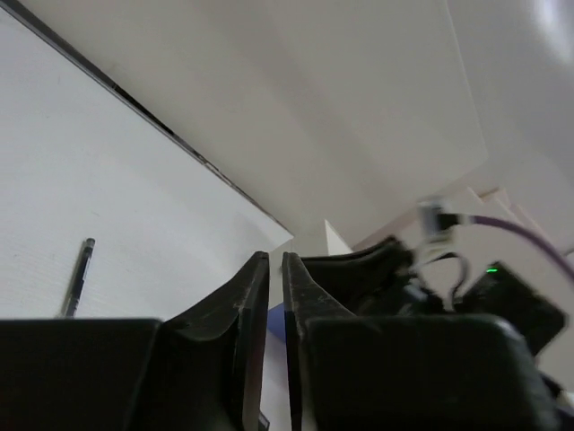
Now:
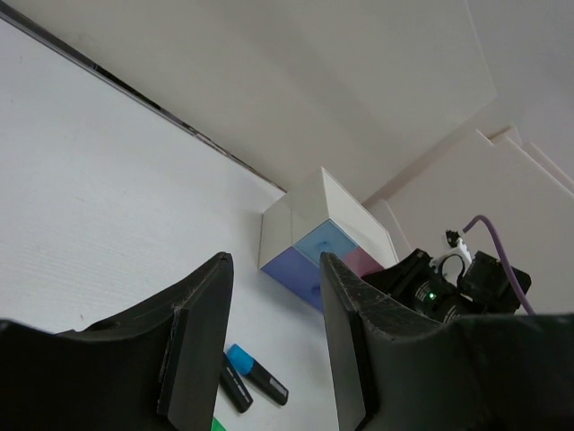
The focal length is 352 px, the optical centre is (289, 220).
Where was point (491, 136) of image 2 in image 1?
[481, 195]
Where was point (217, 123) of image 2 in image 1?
[226, 155]
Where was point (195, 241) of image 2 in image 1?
[196, 265]
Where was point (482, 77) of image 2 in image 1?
[475, 140]
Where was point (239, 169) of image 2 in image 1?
[241, 200]
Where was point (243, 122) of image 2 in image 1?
[251, 157]
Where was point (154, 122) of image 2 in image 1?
[169, 148]
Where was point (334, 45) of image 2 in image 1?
[344, 97]
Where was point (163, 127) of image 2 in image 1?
[176, 153]
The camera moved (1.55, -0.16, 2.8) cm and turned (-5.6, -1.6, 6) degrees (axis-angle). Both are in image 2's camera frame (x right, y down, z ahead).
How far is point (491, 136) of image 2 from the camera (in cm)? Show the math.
In image 1: (481, 195)
Lens distortion: small
Corrected for the turn = (481, 195) rotated by (5.6, 1.6, -6) degrees = (491, 138)
Shift in y = 138 − 136 = 2 px, too small to triangulate
Depth ≈ 99.0 cm
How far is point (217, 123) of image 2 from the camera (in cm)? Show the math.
In image 1: (226, 155)
Lens distortion: small
Corrected for the turn = (226, 155) rotated by (5.6, 1.6, -6) degrees = (226, 126)
Shift in x = 226 − 217 = 9 px, too small to triangulate
Depth ≈ 75.0 cm
